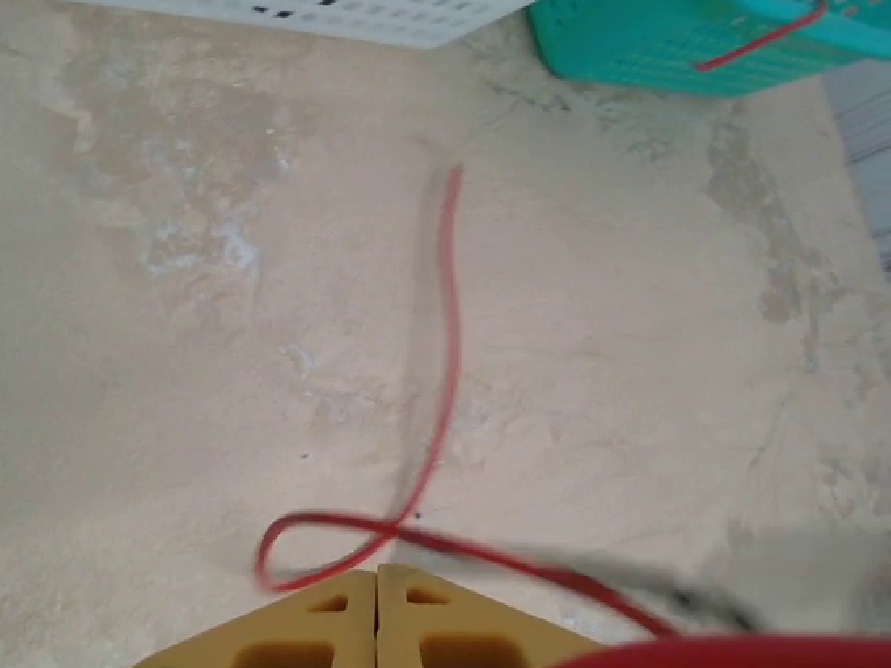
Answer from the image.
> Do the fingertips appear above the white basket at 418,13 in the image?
no
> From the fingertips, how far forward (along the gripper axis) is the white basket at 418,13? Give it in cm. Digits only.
21
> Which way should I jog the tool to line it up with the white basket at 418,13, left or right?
right
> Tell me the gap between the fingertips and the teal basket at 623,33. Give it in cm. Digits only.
30
